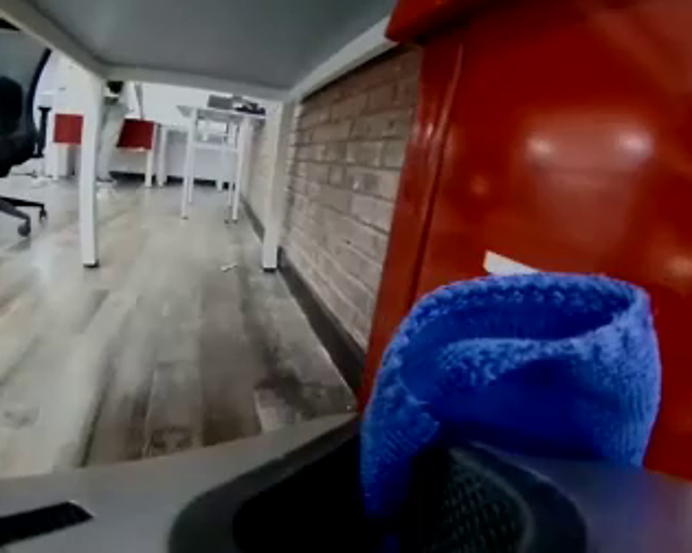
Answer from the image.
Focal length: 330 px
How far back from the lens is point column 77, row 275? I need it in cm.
104.7 cm
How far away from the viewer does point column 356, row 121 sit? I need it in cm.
72.6 cm
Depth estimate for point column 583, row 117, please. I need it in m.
0.058 m
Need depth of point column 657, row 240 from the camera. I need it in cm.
4.6 cm
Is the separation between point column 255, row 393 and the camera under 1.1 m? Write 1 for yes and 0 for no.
1
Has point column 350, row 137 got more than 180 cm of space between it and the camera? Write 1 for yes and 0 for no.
0
